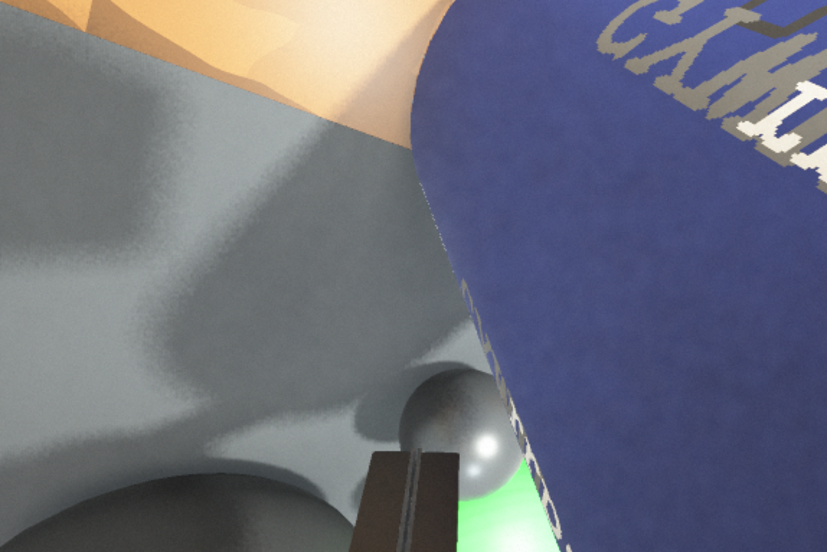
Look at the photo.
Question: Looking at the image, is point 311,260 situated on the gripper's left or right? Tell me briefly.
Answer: Measured against the claw, point 311,260 lies left.

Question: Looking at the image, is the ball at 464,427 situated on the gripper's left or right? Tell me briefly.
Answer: Measured against the claw, the ball at 464,427 lies right.

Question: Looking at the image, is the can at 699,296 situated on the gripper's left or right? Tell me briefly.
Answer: Measured against the claw, the can at 699,296 lies right.

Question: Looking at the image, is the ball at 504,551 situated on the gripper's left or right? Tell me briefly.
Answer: Measured against the claw, the ball at 504,551 lies right.

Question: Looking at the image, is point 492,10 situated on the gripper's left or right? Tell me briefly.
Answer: Measured against the claw, point 492,10 lies right.

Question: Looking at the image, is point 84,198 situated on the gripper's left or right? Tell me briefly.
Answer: Measured against the claw, point 84,198 lies left.

